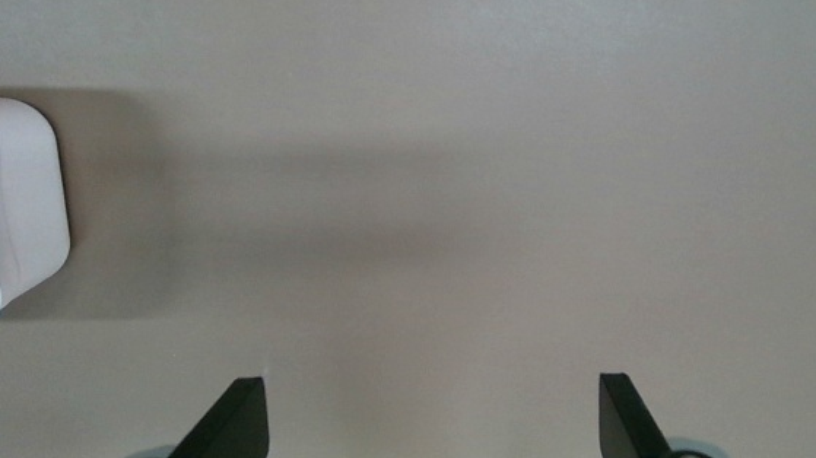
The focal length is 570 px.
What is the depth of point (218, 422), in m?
0.13
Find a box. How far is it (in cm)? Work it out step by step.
Pixel: (29, 209)
Edges: (35, 108), (35, 286)
Span in pixels = 286 - 108 = 178 px
True span ≈ 17.8 cm
Distance = focal length × true span / span in pixels = 570 × 17.8 / 178 = 57.0 cm
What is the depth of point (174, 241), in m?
0.61
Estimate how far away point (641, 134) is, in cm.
59.2
